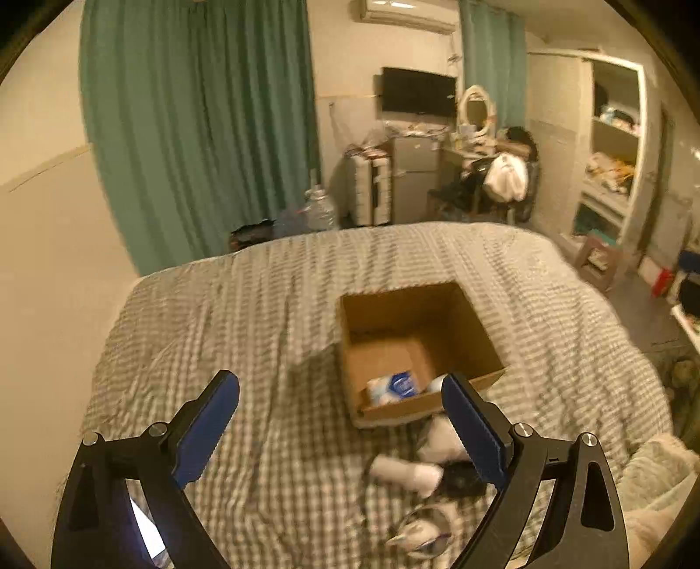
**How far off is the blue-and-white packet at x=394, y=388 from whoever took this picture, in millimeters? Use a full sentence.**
The blue-and-white packet at x=394, y=388 lies at roughly 387 mm from the camera.

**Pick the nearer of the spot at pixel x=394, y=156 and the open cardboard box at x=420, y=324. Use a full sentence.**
Of the spot at pixel x=394, y=156 and the open cardboard box at x=420, y=324, the camera is closer to the open cardboard box at x=420, y=324.

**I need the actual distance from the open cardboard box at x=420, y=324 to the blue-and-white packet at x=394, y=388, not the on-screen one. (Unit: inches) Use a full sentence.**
distance from the open cardboard box at x=420, y=324 to the blue-and-white packet at x=394, y=388 is roughly 6.0 in

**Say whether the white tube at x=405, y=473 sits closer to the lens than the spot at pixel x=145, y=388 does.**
Yes

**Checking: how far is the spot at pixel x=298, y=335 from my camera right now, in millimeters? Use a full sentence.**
The spot at pixel x=298, y=335 appears at a camera distance of 519 mm.

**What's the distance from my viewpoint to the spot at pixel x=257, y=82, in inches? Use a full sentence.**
From where the picture was taken, the spot at pixel x=257, y=82 is about 64.4 in away.

